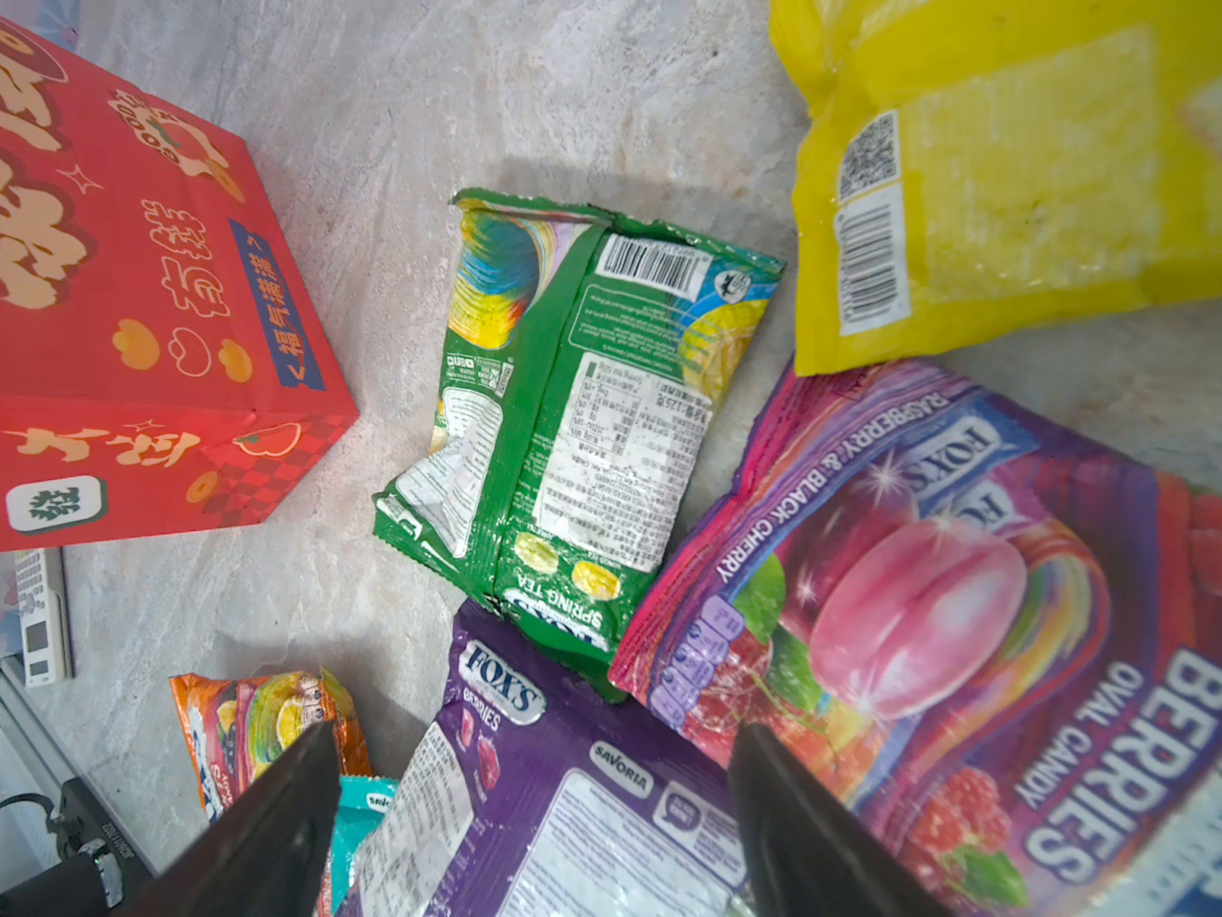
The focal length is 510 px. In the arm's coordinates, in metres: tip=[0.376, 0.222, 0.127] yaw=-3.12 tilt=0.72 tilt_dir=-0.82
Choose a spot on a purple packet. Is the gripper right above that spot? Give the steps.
Purple packet: at (568, 810)
Spot straight below the gripper: (660, 636)
Error right in the image: about -0.028 m
Error up in the image: about -0.054 m
Image right, in the arm's axes = (cos(yaw), sin(yaw)) = (cos(-3.12), sin(-3.12)) = (-1.000, -0.022)
Image up, in the arm's axes = (-sin(yaw), cos(yaw)) = (0.022, -1.000)
Move = error right * image right + error up * image up = -0.028 * (-1.000, -0.022) + (-0.054) * (0.022, -1.000) = (0.027, 0.055) m
New position = tip + move = (0.376, 0.222) + (0.027, 0.055) = (0.403, 0.277) m
Length of the move = sqrt(0.027^2 + 0.055^2) = 0.061 m
Lined up (within 0.02 m)? 0.061 >= 0.02, so no
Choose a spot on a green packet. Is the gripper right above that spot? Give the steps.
Green packet: at (603, 313)
Spot straight below the gripper: (660, 636)
Error right in the image: about -0.017 m
Error up in the image: about 0.100 m
Image right, in the arm's axes = (cos(yaw), sin(yaw)) = (cos(-3.12), sin(-3.12)) = (-1.000, -0.022)
Image up, in the arm's axes = (-sin(yaw), cos(yaw)) = (0.022, -1.000)
Move = error right * image right + error up * image up = -0.017 * (-1.000, -0.022) + 0.100 * (0.022, -1.000) = (0.019, -0.100) m
New position = tip + move = (0.376, 0.222) + (0.019, -0.100) = (0.395, 0.122) m
Length of the move = sqrt(0.019^2 + (-0.100)^2) = 0.102 m
Lined up (within 0.02 m)? 0.102 >= 0.02, so no
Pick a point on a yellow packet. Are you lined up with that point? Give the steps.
Yellow packet: at (1057, 160)
Spot straight below the gripper: (660, 636)
Error right in the image: about 0.094 m
Error up in the image: about 0.111 m
Image right, in the arm's axes = (cos(yaw), sin(yaw)) = (cos(-3.12), sin(-3.12)) = (-1.000, -0.022)
Image up, in the arm's axes = (-sin(yaw), cos(yaw)) = (0.022, -1.000)
Move = error right * image right + error up * image up = 0.094 * (-1.000, -0.022) + 0.111 * (0.022, -1.000) = (-0.092, -0.113) m
New position = tip + move = (0.376, 0.222) + (-0.092, -0.113) = (0.284, 0.109) m
Length of the move = sqrt((-0.092)^2 + (-0.113)^2) = 0.146 m
Lined up (within 0.02 m)? 0.146 >= 0.02, so no
